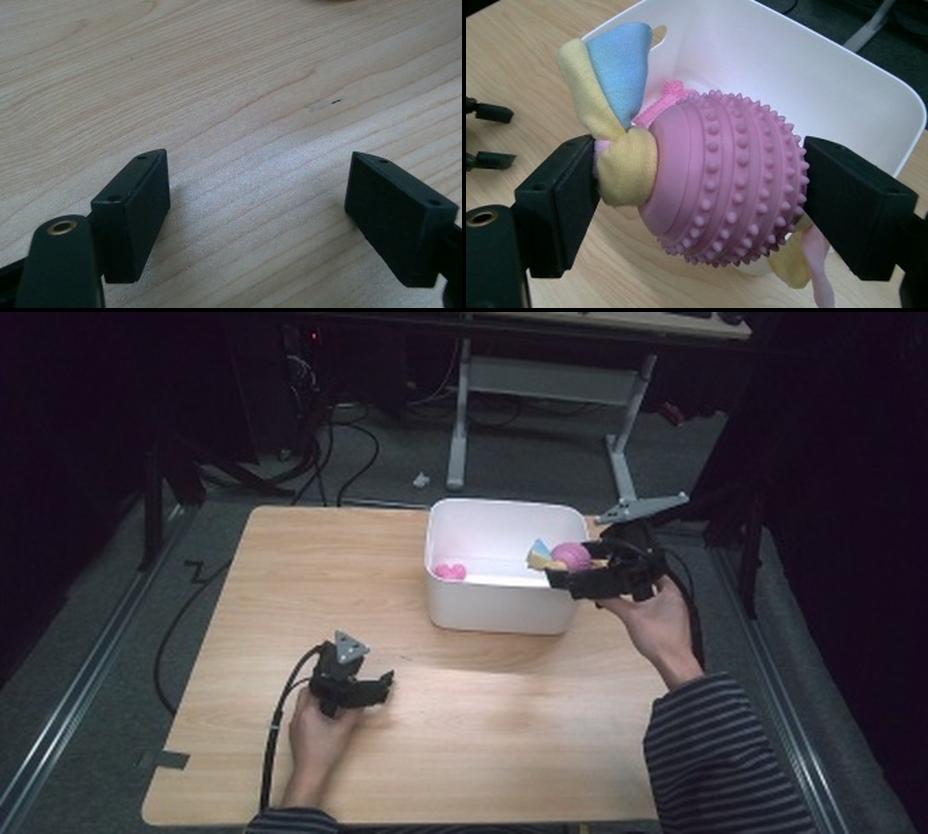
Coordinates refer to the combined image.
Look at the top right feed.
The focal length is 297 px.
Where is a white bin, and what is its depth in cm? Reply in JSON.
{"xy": [823, 56], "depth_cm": 27.4}
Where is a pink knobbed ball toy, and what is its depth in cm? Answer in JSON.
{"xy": [728, 179], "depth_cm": 7.9}
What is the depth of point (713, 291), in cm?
29.3
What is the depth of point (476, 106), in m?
0.364
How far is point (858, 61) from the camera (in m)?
0.252
